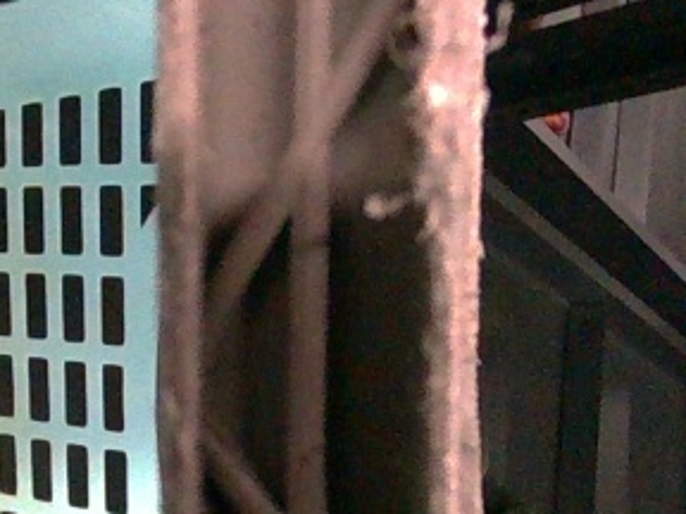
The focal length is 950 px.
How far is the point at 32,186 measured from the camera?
280 mm

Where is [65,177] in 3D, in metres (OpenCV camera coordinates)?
(-0.081, -0.024, 0.274)

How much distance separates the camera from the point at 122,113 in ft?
0.87

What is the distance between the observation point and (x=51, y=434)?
11.13 inches

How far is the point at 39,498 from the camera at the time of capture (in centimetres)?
28.6

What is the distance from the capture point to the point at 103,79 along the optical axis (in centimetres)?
26.5

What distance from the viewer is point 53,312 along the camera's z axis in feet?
0.91

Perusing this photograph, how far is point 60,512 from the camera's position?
0.28 metres

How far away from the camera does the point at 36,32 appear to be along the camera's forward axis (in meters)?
0.25

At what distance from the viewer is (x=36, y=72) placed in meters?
0.27
